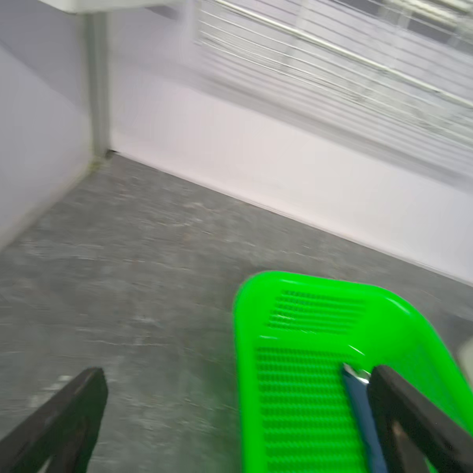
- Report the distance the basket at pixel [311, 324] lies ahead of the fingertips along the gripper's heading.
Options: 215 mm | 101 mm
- 215 mm
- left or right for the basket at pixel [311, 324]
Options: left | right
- right
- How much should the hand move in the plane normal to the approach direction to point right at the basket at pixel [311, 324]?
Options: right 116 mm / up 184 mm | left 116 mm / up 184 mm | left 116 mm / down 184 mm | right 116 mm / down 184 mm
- right 116 mm / down 184 mm
